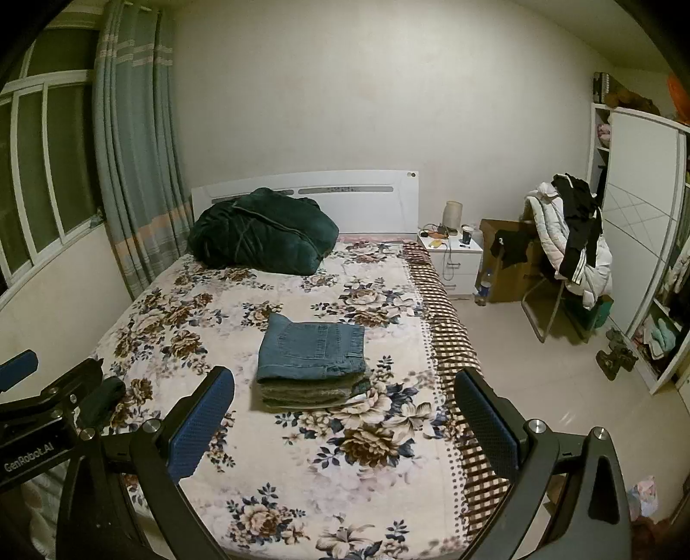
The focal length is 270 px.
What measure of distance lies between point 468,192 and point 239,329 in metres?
1.81

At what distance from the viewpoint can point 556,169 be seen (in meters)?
1.57

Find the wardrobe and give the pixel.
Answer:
(638, 241)

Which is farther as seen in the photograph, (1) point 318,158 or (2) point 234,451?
(1) point 318,158

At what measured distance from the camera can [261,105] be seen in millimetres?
1410

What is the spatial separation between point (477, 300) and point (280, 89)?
209.9 centimetres

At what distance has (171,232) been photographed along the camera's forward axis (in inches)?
62.01

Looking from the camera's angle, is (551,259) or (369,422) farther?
(551,259)

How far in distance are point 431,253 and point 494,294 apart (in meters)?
0.65

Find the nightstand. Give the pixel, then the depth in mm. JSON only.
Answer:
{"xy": [453, 258], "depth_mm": 1692}

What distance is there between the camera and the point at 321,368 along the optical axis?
63.7cm

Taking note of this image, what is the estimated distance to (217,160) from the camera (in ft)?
5.24

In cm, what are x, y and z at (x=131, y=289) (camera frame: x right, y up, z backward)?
(-132.0, 1.2, -123.7)

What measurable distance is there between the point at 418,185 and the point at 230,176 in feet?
4.48

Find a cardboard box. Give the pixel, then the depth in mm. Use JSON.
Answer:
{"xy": [507, 258], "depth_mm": 1550}

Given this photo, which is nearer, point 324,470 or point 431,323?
point 324,470

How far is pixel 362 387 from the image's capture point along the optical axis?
27.84 inches

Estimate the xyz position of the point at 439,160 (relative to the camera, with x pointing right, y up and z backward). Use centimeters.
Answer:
(67.2, 94.1, -164.4)

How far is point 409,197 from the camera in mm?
1753

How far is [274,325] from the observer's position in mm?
754
